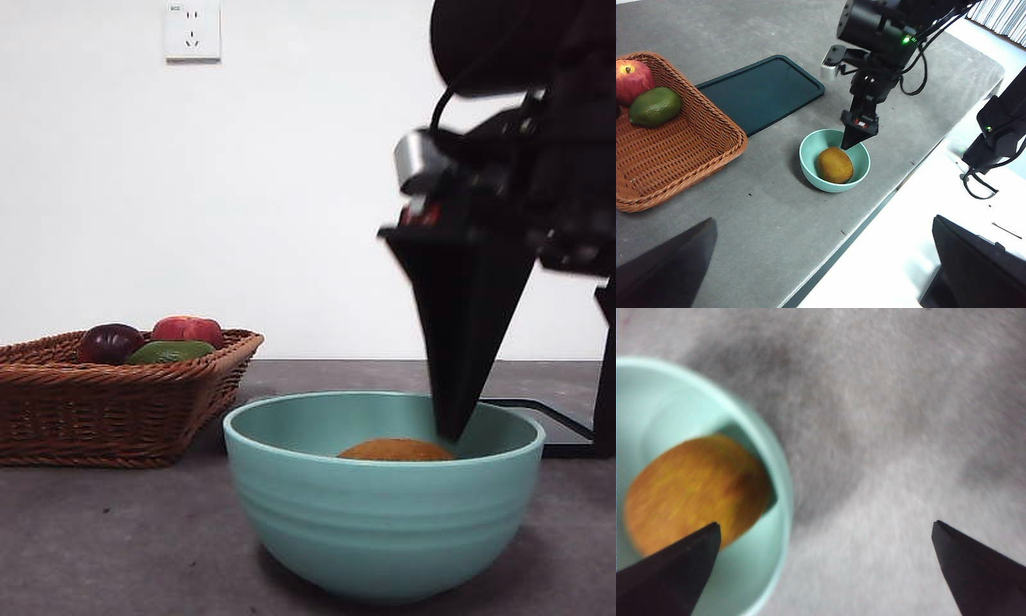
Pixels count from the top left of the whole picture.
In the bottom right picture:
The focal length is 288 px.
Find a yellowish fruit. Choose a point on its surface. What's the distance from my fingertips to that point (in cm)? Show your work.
Where the fingertips would meet: at (828, 530), depth: about 12.3 cm
Yellowish fruit: at (695, 494), depth: about 12.4 cm
Forward = object depth - fingertip depth = 12.4 - 12.3 = 0.1 cm
Right of the fingertips: about -5.7 cm
Down from the fingertips: about -1.5 cm
Total distance = sqrt(forward^2 + right^2 + down^2) = sqrt(0.1^2 + (-5.7)^2 + (-1.5)^2) = 5.9 cm
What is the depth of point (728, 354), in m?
0.16
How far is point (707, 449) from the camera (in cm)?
13.3
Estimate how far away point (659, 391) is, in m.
0.14
